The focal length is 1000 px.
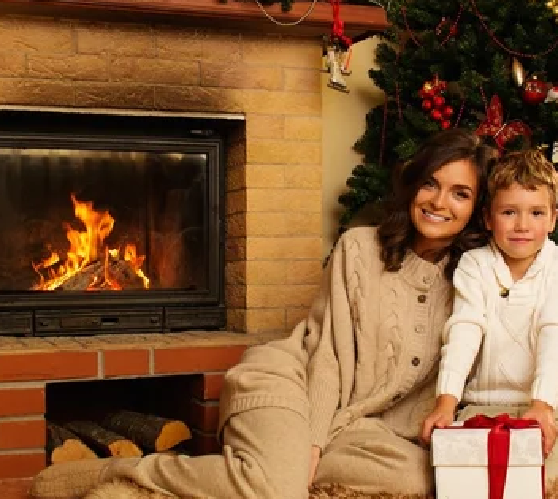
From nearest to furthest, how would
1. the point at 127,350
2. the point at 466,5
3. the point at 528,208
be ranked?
the point at 528,208
the point at 127,350
the point at 466,5

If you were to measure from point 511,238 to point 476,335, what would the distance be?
23 cm

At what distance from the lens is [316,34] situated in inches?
121

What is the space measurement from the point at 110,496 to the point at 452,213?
101cm

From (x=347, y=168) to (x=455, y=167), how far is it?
50.9 inches

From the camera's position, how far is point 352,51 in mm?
3549

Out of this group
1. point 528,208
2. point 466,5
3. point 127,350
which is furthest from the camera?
point 466,5

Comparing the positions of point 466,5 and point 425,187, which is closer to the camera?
point 425,187

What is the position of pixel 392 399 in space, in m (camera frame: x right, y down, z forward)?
(0.27, 0.36, 2.35)

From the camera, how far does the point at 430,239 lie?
2.41 m

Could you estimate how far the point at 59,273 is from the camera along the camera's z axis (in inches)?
118

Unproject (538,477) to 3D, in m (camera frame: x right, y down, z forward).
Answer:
(0.51, 0.45, 1.96)

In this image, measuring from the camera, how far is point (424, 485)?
6.86ft

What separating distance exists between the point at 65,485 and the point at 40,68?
1200mm

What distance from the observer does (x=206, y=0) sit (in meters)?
2.80

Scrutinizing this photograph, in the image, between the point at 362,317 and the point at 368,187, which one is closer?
the point at 362,317

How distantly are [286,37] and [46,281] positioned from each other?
1040 mm

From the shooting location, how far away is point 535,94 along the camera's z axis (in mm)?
3216

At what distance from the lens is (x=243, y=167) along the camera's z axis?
3067mm

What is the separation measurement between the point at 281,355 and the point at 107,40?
1.12 metres

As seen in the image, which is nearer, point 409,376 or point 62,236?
point 409,376

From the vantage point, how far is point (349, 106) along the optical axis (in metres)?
3.60

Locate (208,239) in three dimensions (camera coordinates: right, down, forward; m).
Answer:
(-0.22, -0.03, 3.14)
